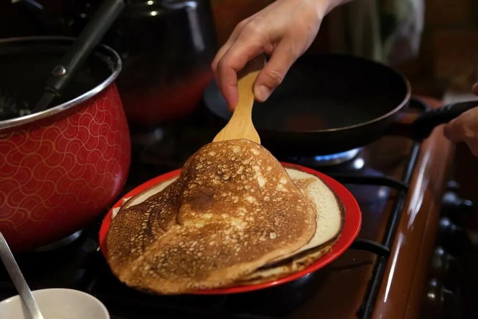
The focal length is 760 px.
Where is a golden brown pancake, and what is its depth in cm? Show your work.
Location: (211, 223)
Opposite edges: (109, 264), (296, 187)
Span in pixels = √((296 - 109)² + (264 - 187)²) = 202 px
Physical span ≈ 18.3 cm
Distance = focal length × physical span / span in pixels = 760 × 18.3 / 202 = 68.9 cm
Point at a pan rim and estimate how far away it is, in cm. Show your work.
Location: (343, 127)
Opposite edges: (211, 112), (411, 90)
Span in pixels = √((411 - 211)² + (112 - 90)²) = 201 px
Physical span ≈ 23.2 cm
Distance = focal length × physical span / span in pixels = 760 × 23.2 / 201 = 87.7 cm
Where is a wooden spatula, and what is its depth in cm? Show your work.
Location: (243, 106)
Opposite edges: (235, 138), (255, 58)
Span in pixels = √((255 - 235)² + (138 - 58)²) = 82 px
Physical span ≈ 8.9 cm
Distance = focal length × physical span / span in pixels = 760 × 8.9 / 82 = 82.5 cm
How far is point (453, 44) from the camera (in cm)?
118.0
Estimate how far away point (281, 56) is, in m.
0.83
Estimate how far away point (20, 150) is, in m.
0.69
